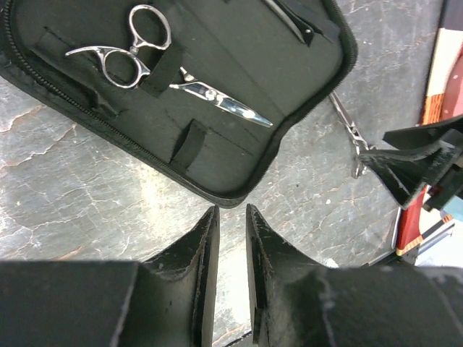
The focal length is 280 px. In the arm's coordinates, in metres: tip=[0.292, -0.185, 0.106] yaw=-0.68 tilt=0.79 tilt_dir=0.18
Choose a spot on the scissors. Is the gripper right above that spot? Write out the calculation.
Scissors: pixel (195, 87)
Where the gripper would land: (169, 169)
Error right in the picture ≈ 0.028 m
Error up in the picture ≈ 0.061 m
Picture right, in the arm's axes = (cos(yaw), sin(yaw)) = (cos(-0.68), sin(-0.68)) = (0.778, -0.629)
Picture up, in the arm's axes = (-sin(yaw), cos(yaw)) = (0.629, 0.778)
Move = error right × picture right + error up × picture up = 0.028 × (0.778, -0.629) + 0.061 × (0.629, 0.778) = (0.060, 0.030) m
Goal = tip + move = (0.292, -0.185) + (0.060, 0.030) = (0.352, -0.155) m
Distance to move = √(0.060² + 0.030²) = 0.067 m
Lined up (within 0.02 m)? 0.067 ≥ 0.02, so no
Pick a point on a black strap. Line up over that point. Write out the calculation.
Black strap: pixel (189, 151)
Where the gripper would land: (169, 169)
Error right in the picture ≈ 0.020 m
Error up in the picture ≈ 0.011 m
Picture right, in the arm's axes = (cos(yaw), sin(yaw)) = (cos(-0.68), sin(-0.68)) = (0.778, -0.629)
Picture up, in the arm's axes = (-sin(yaw), cos(yaw)) = (0.629, 0.778)
Move = error right × picture right + error up × picture up = 0.020 × (0.778, -0.629) + 0.011 × (0.629, 0.778) = (0.022, -0.004) m
Goal = tip + move = (0.292, -0.185) + (0.022, -0.004) = (0.314, -0.189) m
Distance to move = √(0.022² + (-0.004)²) = 0.022 m
Lined up already (within 0.02 m)? 0.022 ≥ 0.02, so no
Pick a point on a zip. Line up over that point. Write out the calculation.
Zip: pixel (26, 68)
Where the gripper would land: (169, 169)
Error right in the picture ≈ -0.079 m
Error up in the picture ≈ 0.072 m
Picture right, in the arm's axes = (cos(yaw), sin(yaw)) = (cos(-0.68), sin(-0.68)) = (0.778, -0.629)
Picture up, in the arm's axes = (-sin(yaw), cos(yaw)) = (0.629, 0.778)
Move = error right × picture right + error up × picture up = -0.079 × (0.778, -0.629) + 0.072 × (0.629, 0.778) = (-0.016, 0.106) m
Goal = tip + move = (0.292, -0.185) + (-0.016, 0.106) = (0.276, -0.079) m
Distance to move = √((-0.016)² + 0.106²) = 0.107 m
Lined up already (within 0.02 m)? 0.107 ≥ 0.02, so no
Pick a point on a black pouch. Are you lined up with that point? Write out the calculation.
Black pouch: pixel (277, 54)
Where the gripper would land: (169, 169)
Error right in the picture ≈ 0.109 m
Error up in the picture ≈ 0.088 m
Picture right, in the arm's axes = (cos(yaw), sin(yaw)) = (cos(-0.68), sin(-0.68)) = (0.778, -0.629)
Picture up, in the arm's axes = (-sin(yaw), cos(yaw)) = (0.629, 0.778)
Move = error right × picture right + error up × picture up = 0.109 × (0.778, -0.629) + 0.088 × (0.629, 0.778) = (0.140, 0.000) m
Goal = tip + move = (0.292, -0.185) + (0.140, 0.000) = (0.432, -0.185) m
Distance to move = √(0.140² + 0.000²) = 0.140 m
Lined up (within 0.02 m)? 0.140 ≥ 0.02, so no
